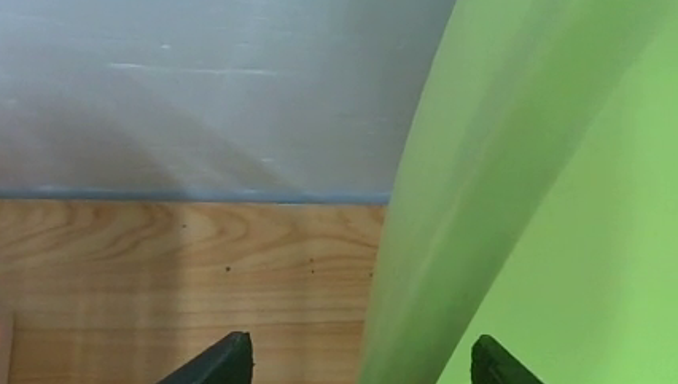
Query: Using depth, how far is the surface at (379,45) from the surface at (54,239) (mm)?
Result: 146 mm
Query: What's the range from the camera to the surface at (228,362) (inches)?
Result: 5.0 in
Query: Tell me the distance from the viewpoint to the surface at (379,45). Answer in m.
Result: 0.189 m
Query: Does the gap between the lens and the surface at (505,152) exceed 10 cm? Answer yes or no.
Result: no
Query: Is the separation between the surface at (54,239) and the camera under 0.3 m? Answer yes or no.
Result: yes
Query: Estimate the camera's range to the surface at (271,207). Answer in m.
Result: 0.274 m
